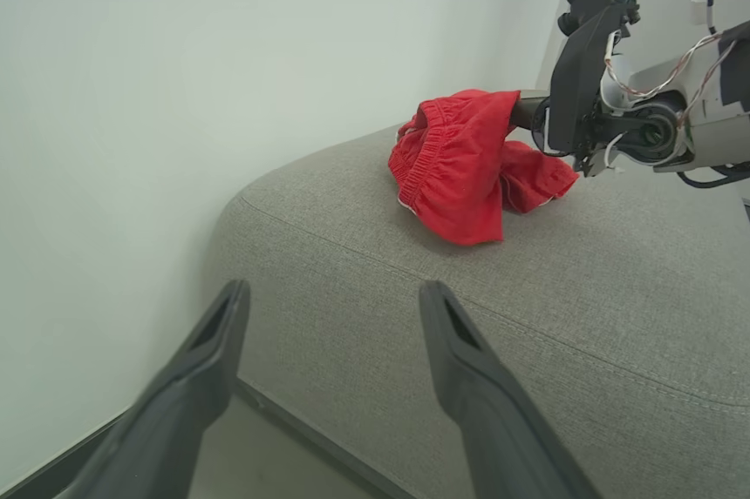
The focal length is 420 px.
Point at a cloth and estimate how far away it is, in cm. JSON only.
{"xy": [466, 171], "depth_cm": 33.5}
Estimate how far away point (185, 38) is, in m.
0.407
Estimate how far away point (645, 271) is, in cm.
34.8
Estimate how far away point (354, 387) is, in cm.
40.4
